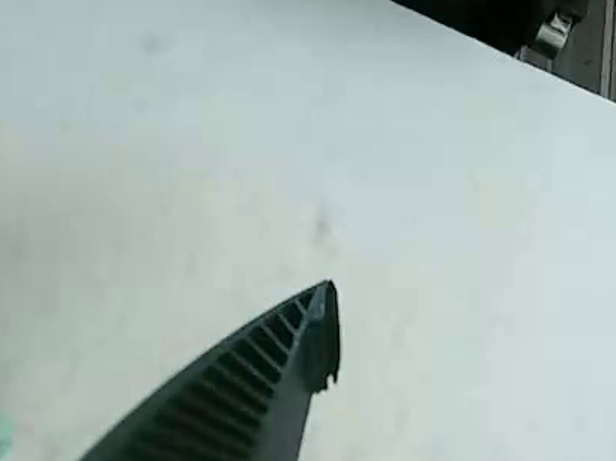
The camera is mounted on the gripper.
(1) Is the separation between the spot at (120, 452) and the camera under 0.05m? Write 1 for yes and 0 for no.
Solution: 0
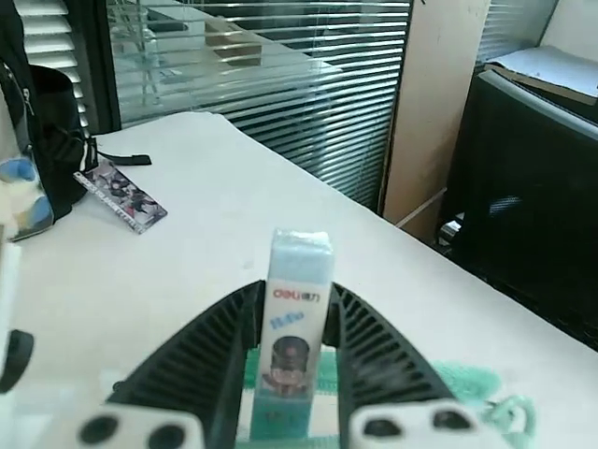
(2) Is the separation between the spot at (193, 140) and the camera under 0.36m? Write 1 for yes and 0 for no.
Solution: 0
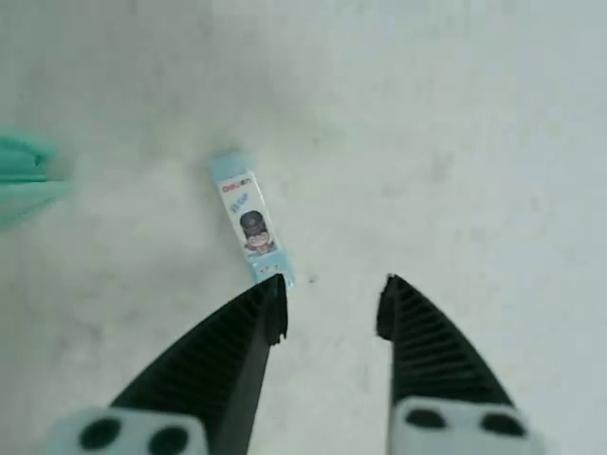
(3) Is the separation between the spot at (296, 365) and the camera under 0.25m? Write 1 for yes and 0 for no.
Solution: 1
